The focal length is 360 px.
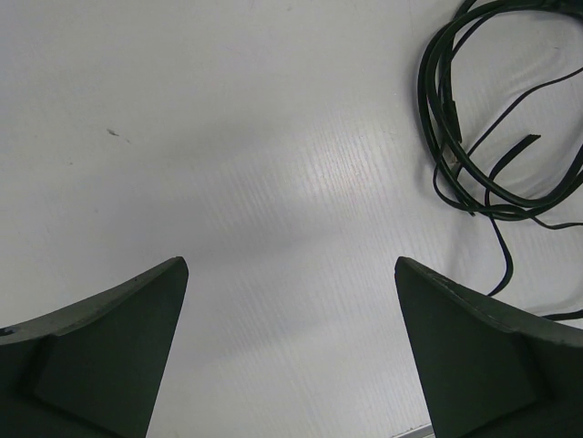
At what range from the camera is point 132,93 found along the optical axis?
0.222 metres

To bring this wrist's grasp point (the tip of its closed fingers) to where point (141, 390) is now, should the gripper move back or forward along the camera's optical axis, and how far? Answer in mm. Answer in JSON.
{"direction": "back", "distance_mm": 42}

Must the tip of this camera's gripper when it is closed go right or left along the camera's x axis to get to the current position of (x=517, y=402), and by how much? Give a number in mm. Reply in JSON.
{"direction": "right", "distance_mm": 46}

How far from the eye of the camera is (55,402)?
69mm

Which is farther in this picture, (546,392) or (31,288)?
(31,288)

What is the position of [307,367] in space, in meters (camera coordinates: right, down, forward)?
(0.010, 0.101, 0.252)

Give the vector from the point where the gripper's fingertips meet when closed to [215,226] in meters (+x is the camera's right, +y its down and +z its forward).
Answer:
(-0.050, -0.016, 0.086)

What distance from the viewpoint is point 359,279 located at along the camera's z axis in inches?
9.67

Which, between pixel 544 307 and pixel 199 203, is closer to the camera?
pixel 199 203

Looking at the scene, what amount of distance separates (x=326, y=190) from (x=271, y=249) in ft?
0.175

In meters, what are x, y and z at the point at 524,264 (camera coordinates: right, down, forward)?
(0.164, 0.028, 0.251)

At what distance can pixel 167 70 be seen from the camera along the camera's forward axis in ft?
0.727

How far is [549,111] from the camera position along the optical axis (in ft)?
0.779

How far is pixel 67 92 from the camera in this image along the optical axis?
0.220m

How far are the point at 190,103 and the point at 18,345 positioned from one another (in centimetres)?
19.1

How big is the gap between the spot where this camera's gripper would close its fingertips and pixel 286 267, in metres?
0.093

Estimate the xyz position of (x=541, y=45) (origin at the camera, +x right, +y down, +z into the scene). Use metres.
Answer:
(0.163, -0.117, 0.232)

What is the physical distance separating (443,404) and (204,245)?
0.173 m

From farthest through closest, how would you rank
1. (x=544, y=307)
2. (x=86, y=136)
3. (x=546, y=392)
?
(x=544, y=307) > (x=86, y=136) > (x=546, y=392)

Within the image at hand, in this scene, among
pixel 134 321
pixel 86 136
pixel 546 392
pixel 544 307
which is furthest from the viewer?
pixel 544 307

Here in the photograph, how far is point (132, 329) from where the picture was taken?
101 millimetres

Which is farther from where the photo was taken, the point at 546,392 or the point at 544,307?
the point at 544,307

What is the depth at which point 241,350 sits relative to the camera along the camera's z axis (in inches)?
9.76

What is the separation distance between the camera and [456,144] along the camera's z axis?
21.8 cm

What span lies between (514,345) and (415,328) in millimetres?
58

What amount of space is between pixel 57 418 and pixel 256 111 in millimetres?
193

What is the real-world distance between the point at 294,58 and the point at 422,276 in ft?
0.544
